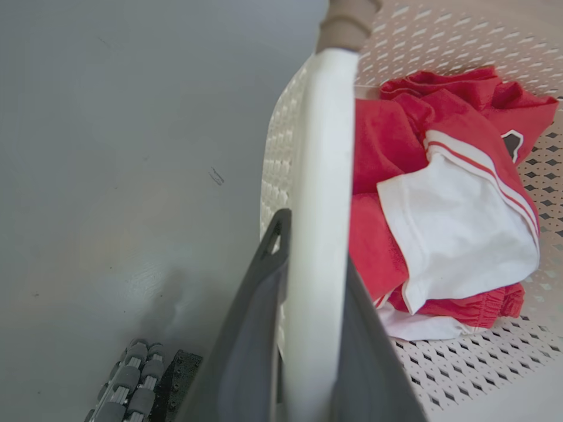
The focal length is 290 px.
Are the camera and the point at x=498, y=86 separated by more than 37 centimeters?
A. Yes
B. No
B

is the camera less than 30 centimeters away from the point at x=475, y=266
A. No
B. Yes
B

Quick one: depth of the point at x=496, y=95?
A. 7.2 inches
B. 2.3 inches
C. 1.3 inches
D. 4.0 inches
A

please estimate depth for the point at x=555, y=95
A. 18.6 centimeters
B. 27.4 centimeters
A

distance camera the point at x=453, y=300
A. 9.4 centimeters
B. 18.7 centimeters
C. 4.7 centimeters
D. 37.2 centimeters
B

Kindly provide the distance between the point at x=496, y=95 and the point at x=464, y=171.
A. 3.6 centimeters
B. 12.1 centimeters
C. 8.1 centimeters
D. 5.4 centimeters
C

